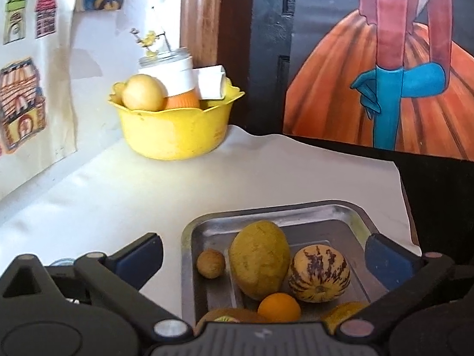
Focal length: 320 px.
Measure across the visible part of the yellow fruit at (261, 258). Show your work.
True span: about 5.6 cm
Endpoints: (231, 274), (289, 245)
Span in the image = sqrt((289 - 231)^2 + (274 - 245)^2) = 65 px
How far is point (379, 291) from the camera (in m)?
0.266
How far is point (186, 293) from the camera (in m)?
0.249
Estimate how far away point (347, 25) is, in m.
0.695
